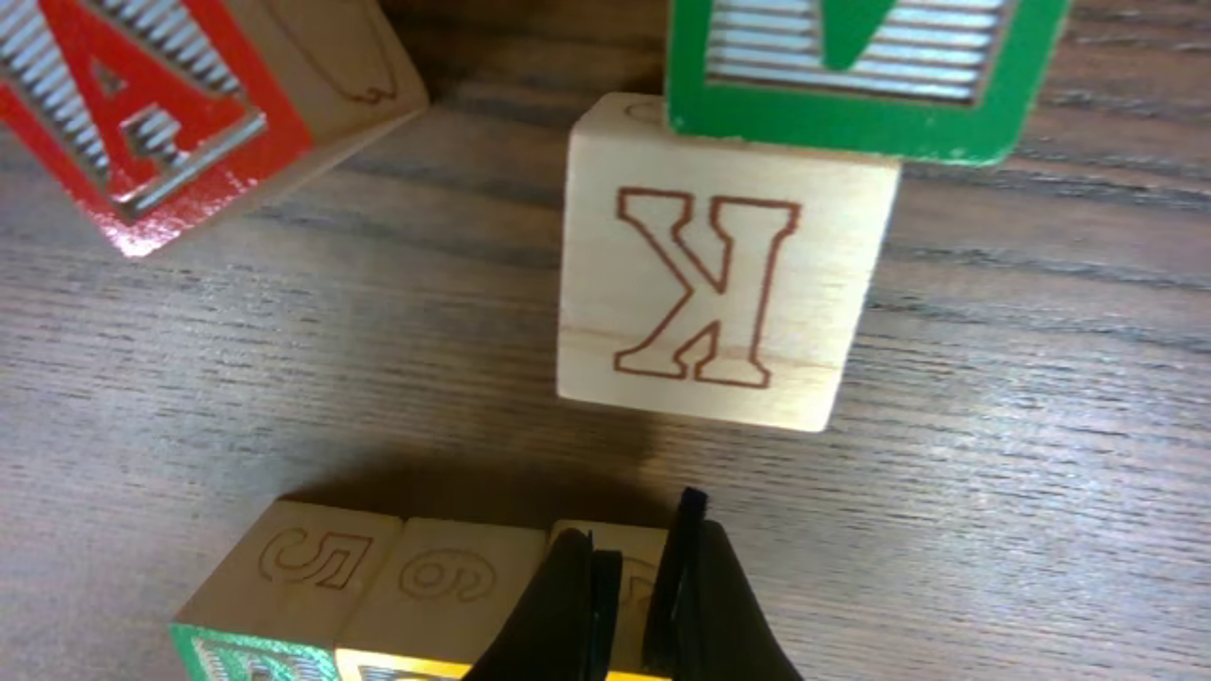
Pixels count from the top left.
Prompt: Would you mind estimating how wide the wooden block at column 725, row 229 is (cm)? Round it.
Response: about 3 cm

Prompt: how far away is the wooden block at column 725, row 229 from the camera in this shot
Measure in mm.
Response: about 60 mm

